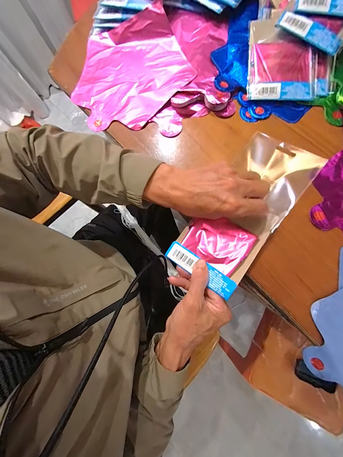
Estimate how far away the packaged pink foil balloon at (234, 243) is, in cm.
30.1
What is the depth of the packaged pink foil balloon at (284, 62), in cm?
34.9
